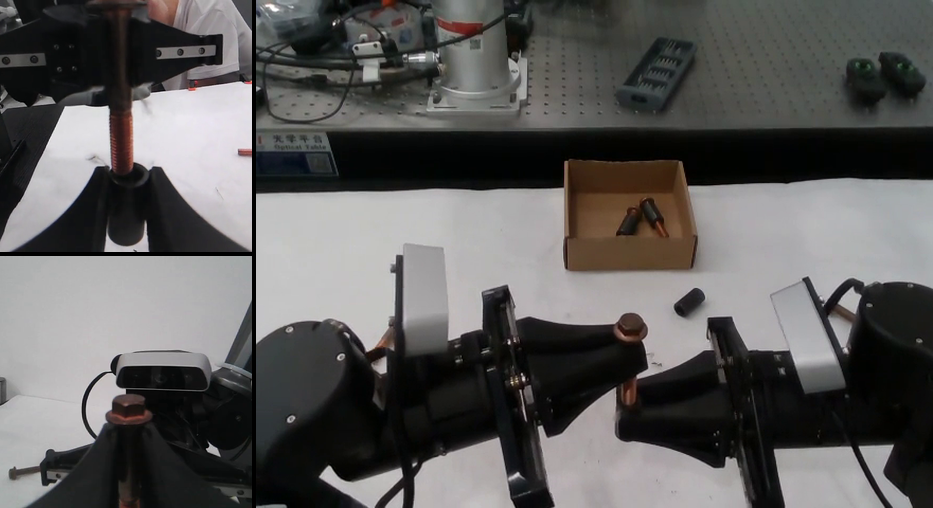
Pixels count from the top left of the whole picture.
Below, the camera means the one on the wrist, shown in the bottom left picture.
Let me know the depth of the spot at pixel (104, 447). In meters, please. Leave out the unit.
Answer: 0.093
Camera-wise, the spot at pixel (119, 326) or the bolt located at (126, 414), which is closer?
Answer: bolt located at (126, 414)
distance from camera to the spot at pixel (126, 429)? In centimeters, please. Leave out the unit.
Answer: 9.8
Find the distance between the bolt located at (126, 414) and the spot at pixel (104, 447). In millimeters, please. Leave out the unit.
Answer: 15
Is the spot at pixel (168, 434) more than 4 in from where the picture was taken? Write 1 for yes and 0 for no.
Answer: 1
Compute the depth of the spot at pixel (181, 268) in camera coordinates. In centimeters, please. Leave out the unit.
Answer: 67.7
